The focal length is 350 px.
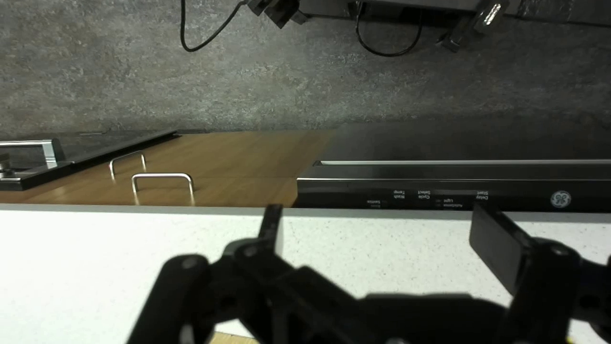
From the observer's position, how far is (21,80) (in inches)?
59.01

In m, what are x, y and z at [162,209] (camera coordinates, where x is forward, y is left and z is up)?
(0.472, 0.194, -0.050)

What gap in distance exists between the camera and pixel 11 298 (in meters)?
0.548

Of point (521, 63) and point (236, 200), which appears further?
point (521, 63)

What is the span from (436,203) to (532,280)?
365 millimetres

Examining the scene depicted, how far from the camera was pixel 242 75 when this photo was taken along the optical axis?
4.312ft

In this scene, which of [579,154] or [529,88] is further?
[529,88]

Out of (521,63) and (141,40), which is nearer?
(521,63)

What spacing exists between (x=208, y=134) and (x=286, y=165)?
0.617m

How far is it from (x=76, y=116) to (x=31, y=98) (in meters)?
0.218

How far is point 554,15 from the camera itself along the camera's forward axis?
0.362m

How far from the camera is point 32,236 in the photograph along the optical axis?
505mm

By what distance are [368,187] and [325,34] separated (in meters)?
0.901

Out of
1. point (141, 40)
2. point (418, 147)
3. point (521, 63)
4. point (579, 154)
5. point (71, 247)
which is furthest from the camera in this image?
point (141, 40)

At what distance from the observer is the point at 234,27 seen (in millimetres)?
1273

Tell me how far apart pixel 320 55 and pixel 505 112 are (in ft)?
2.146

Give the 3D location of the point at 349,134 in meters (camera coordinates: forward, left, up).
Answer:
(0.878, -0.107, 0.095)

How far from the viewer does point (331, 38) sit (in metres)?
1.215

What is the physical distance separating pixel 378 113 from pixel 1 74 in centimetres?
160.6

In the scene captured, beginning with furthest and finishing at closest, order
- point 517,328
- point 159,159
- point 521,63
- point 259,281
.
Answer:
1. point 521,63
2. point 159,159
3. point 259,281
4. point 517,328

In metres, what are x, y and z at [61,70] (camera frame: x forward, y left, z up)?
(1.453, 1.016, 0.421)

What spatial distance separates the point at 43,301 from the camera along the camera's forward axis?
53.6cm

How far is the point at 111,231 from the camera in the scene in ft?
1.561
